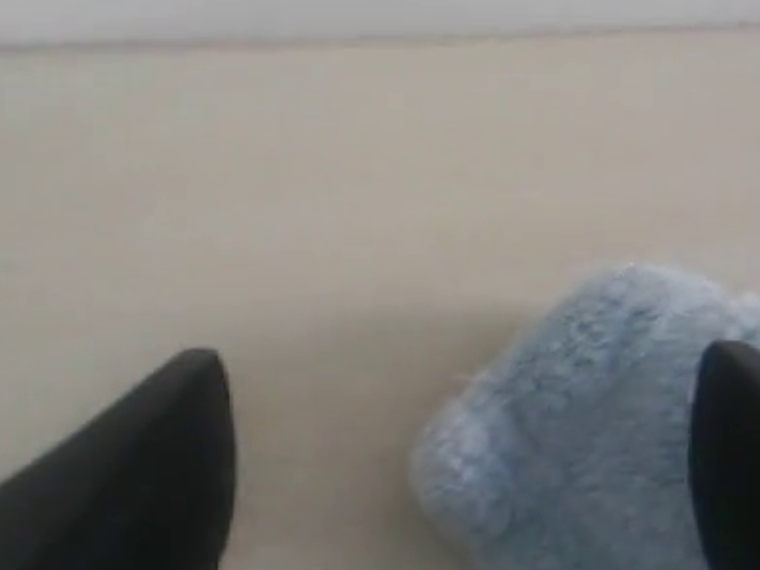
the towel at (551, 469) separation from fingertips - 4 cm
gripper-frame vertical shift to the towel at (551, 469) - 2 cm down
